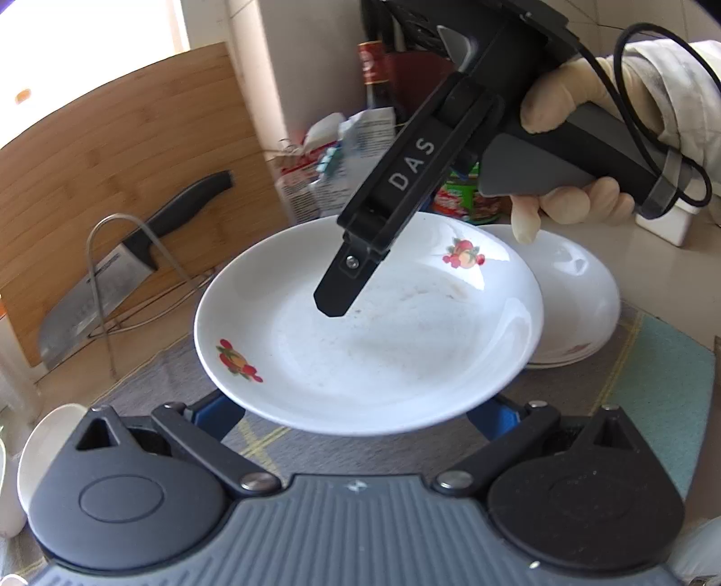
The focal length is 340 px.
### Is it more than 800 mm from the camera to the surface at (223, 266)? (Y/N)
N

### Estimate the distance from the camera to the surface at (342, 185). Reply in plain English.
Close to 379 mm.

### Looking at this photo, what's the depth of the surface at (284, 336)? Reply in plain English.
170 mm from the camera.

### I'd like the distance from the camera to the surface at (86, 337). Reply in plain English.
The surface at (86, 337) sits about 268 mm away.

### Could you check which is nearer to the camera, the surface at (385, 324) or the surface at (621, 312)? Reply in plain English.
That's the surface at (385, 324).

